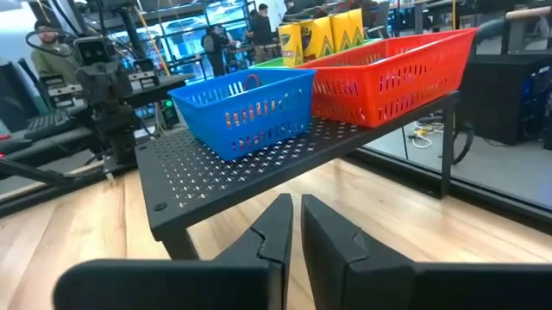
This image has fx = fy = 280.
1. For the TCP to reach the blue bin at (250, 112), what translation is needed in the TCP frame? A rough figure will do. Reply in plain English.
Estimate: 1 inch to the left, 0 inches up and 5 inches forward.
